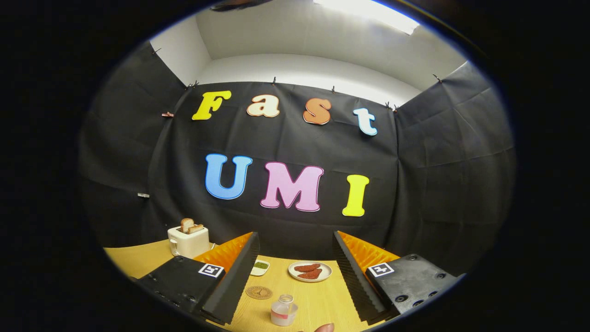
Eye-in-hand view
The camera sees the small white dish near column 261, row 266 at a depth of 21.3 inches.
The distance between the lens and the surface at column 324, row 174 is 35.1 inches.
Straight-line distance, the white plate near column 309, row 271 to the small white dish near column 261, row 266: 8.7 inches.
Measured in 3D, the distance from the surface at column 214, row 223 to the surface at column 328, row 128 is 40.5 inches.
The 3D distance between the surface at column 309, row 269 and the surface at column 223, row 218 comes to 23.4 inches.
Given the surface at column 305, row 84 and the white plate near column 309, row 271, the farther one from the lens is the surface at column 305, row 84.
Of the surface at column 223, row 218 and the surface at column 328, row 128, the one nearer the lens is the surface at column 223, row 218.
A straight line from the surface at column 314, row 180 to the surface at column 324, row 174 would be 3.1 inches long.
